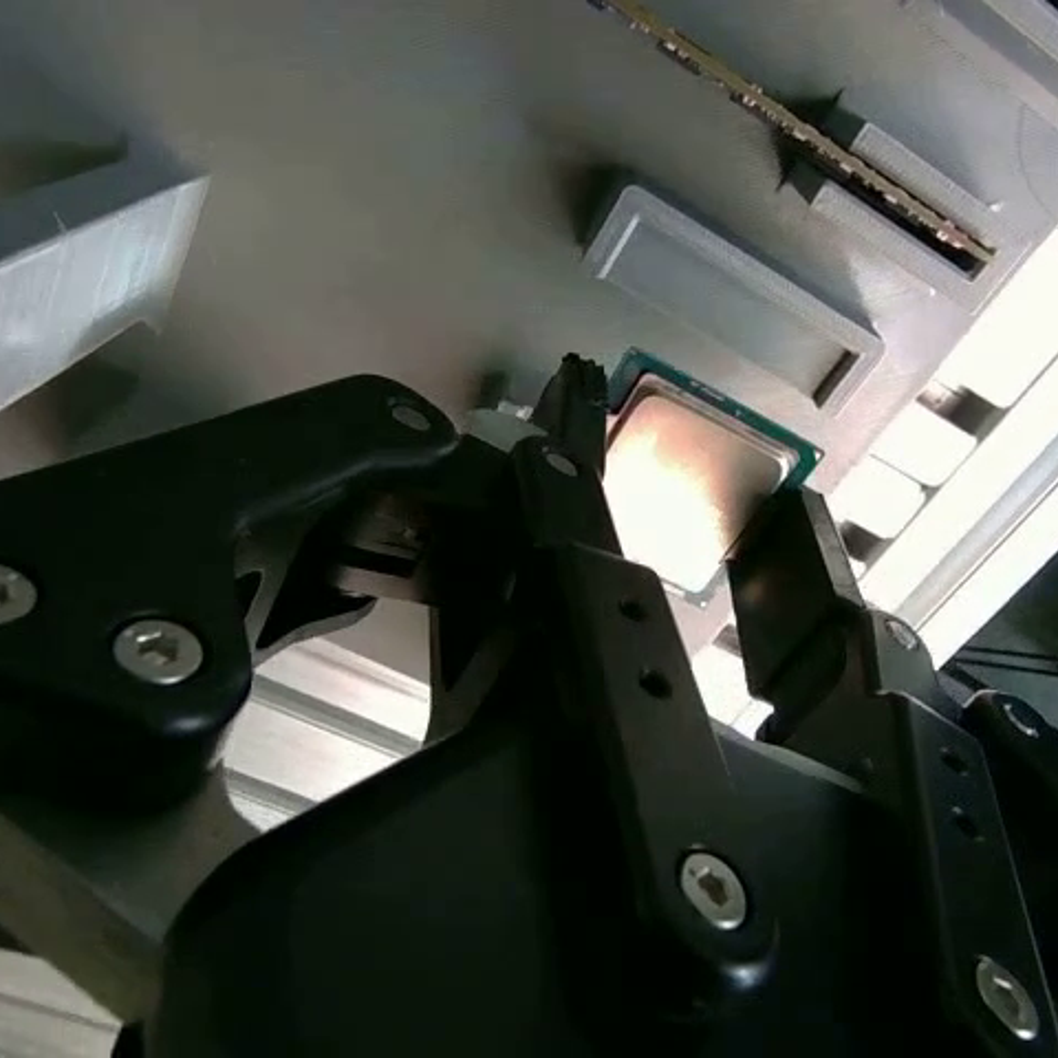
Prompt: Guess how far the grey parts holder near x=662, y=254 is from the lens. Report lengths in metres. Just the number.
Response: 0.158

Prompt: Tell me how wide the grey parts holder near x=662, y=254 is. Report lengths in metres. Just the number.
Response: 0.016

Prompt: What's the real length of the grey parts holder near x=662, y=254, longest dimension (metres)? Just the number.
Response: 0.058

